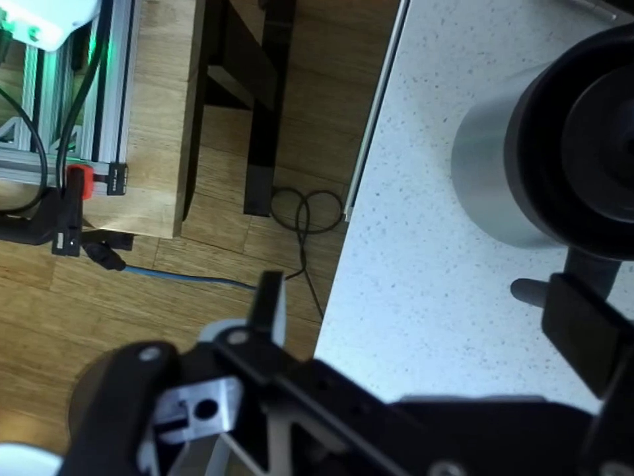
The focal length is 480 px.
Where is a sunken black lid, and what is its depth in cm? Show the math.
Position in the image: (625, 149)
Opposite edges: (623, 26), (623, 259)
Size in the image = 259 - 26 = 233 px
Actual size ~ 12.9 cm
Depth = focal length * actual size / size in the image = 480 * 12.9 / 233 = 26.6 cm
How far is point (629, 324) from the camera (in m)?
0.126
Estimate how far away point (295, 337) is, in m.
1.439
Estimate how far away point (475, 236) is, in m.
0.453
